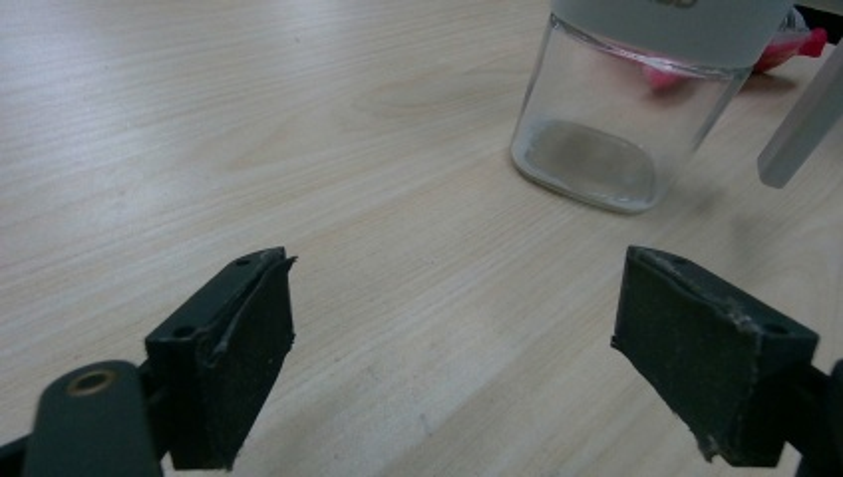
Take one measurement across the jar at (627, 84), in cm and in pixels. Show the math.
True size ≈ 7.5 cm
Endpoints: (537, 59), (722, 112)
Size in the image = √((722 − 537)² + (112 − 59)²) = 192 px
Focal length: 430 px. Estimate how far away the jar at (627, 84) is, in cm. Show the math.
Distance from the camera = focal length × true size / size in the image = 430 × 7.5 / 192 = 16.8 cm
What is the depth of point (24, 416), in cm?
10.1
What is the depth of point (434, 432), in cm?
12.0
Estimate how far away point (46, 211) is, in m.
0.170
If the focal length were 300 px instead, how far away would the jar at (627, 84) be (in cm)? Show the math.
Distance from the camera = focal length × true size / size in the image = 300 × 7.5 / 192 = 11.7 cm
